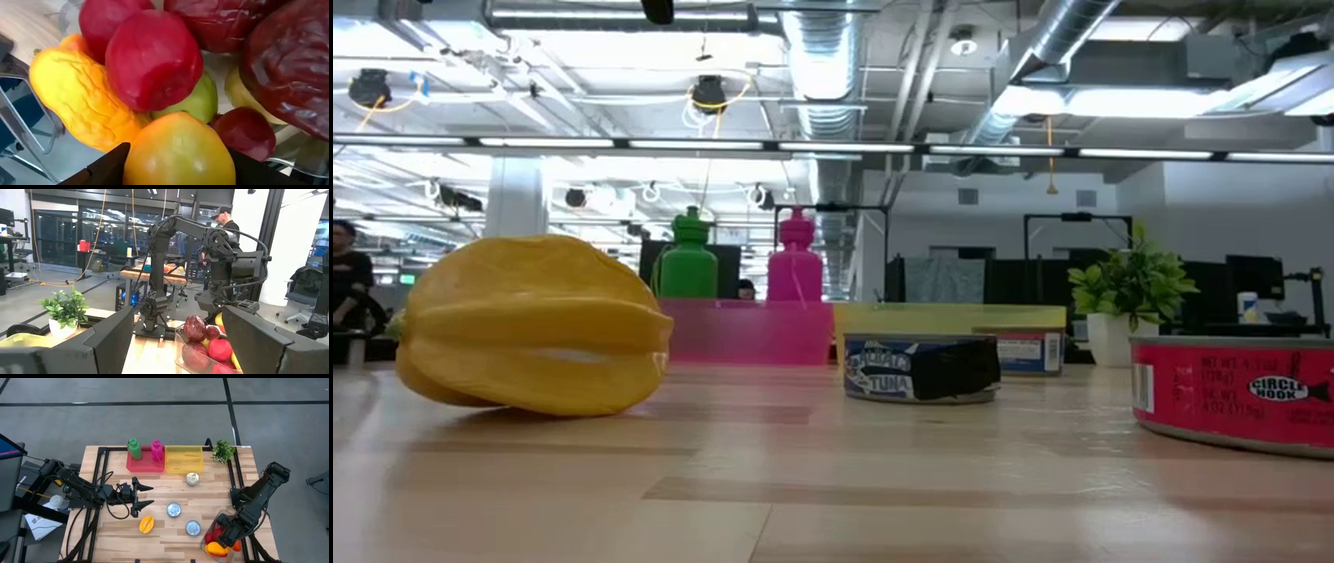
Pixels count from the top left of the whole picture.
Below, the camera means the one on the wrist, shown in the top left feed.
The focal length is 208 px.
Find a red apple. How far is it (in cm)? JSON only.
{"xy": [152, 60], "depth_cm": 11.5}
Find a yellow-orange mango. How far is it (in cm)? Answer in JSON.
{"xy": [178, 172], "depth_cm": 7.0}
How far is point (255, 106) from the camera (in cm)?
16.3
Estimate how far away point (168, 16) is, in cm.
12.6
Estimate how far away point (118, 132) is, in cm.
15.2
